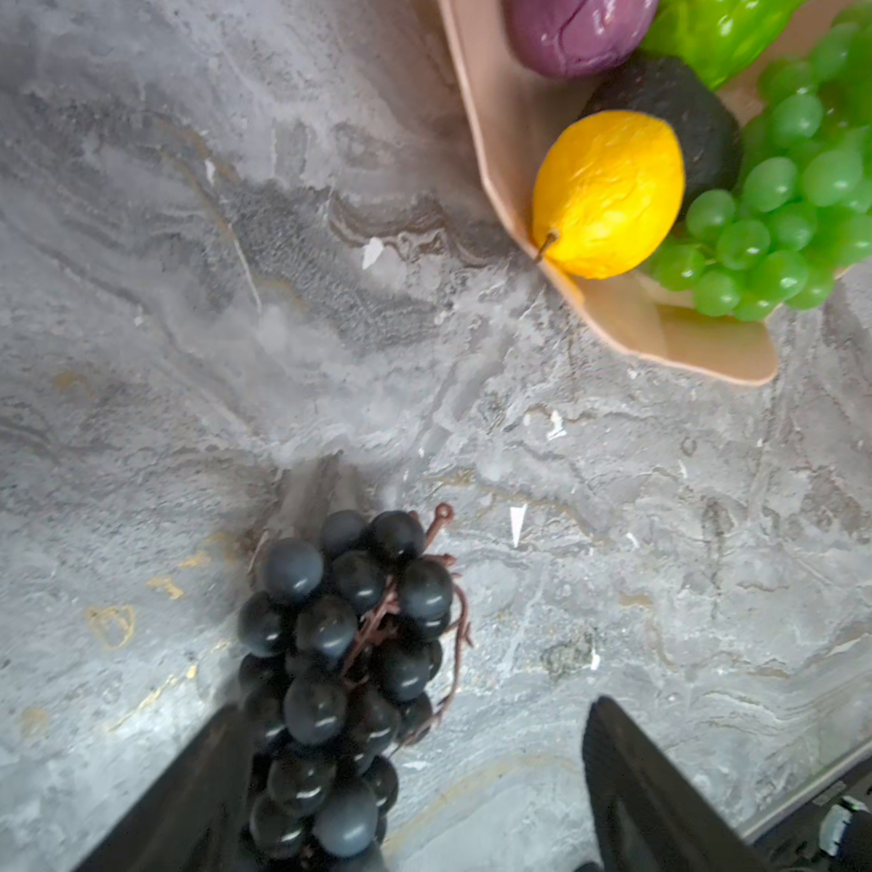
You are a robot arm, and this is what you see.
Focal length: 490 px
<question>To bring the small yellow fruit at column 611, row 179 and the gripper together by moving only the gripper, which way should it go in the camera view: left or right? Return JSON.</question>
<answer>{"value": "right"}</answer>
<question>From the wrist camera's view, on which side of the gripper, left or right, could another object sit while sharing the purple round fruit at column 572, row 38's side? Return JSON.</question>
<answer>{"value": "right"}</answer>
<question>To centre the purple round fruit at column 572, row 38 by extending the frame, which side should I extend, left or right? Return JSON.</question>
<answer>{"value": "right"}</answer>
